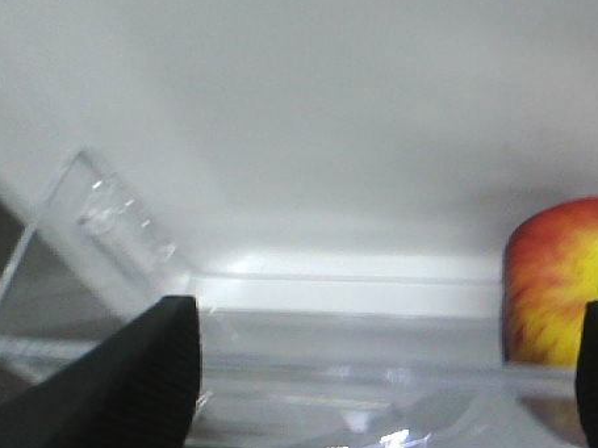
the small red-and-yellow apple at pixel (593, 248) along-axis offset from fingertips (millimeters)	68
required lateral move for the small red-and-yellow apple at pixel (593, 248)	right
